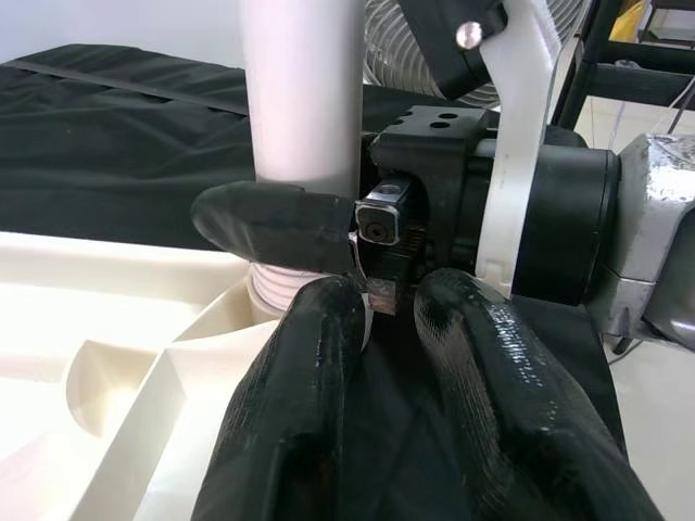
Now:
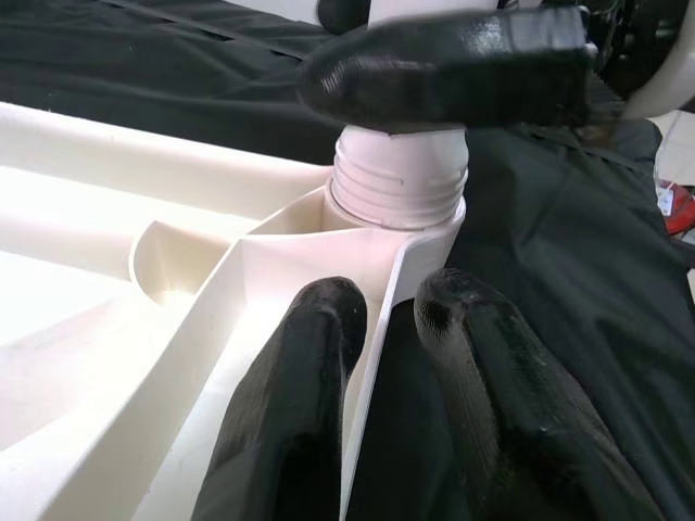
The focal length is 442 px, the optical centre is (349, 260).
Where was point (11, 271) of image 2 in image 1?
out of view
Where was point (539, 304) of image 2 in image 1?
hidden
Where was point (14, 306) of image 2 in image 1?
out of view
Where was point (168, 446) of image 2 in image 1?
out of view
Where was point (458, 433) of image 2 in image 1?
on the gripper
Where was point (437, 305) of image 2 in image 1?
on the gripper
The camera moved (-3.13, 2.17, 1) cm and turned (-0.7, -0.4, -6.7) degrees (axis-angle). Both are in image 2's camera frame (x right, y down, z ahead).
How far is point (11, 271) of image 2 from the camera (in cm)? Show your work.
Match in image 1: out of view, so can't triangulate
Depth by eye ≈ 18.8 cm
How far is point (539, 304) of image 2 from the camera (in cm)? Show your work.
Match in image 1: hidden, so can't triangulate
Depth by eye ≈ 21.1 cm
